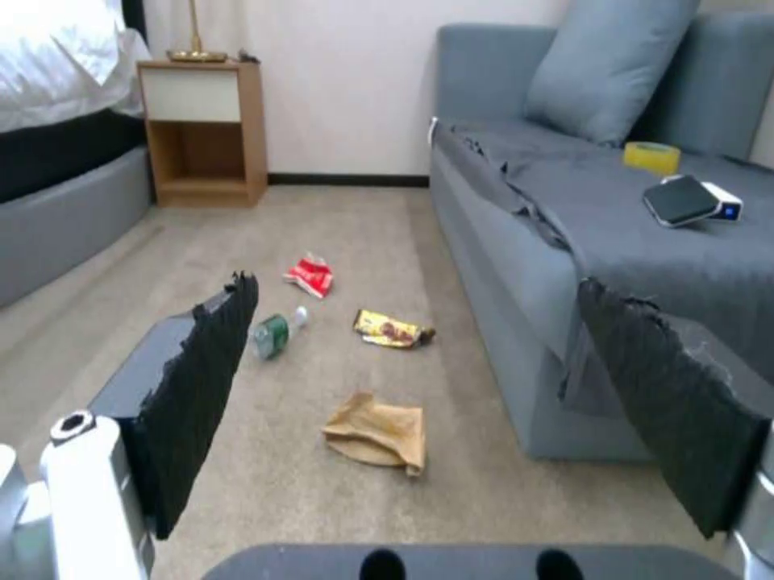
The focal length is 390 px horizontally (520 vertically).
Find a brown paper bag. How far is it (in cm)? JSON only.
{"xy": [377, 432], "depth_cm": 67.9}
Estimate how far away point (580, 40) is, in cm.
136.4
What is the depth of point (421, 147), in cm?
198.9
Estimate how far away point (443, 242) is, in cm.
148.2
